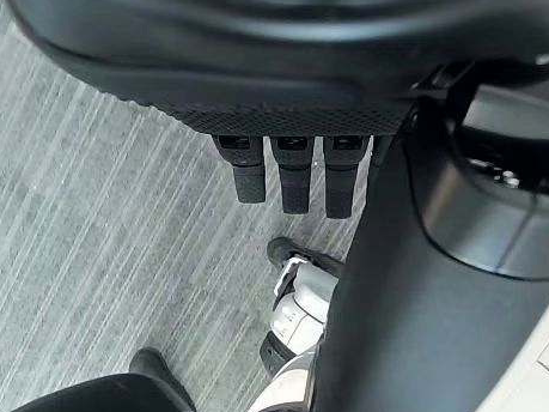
[request] depth from camera for the spot at pixel (333, 210)
Report lengths in cm.
[reply] 21.4 centimetres
[request] depth from camera for the spot at pixel (413, 266)
Report lengths in cm.
[reply] 5.4 centimetres
[request] depth from camera for the spot at pixel (208, 386)
Report lengths in cm.
[reply] 70.4 centimetres
[request] depth from camera for the spot at pixel (534, 232)
Report lengths in cm.
[reply] 4.5 centimetres
[request] depth from camera for the spot at pixel (58, 315)
Report lengths in cm.
[reply] 70.7 centimetres
[request] depth from camera for the spot at pixel (115, 289)
Report lengths in cm.
[reply] 68.7 centimetres
[request] Tell me if the spot at pixel (290, 254) is nearer to the camera than 80 centimetres.
[reply] yes
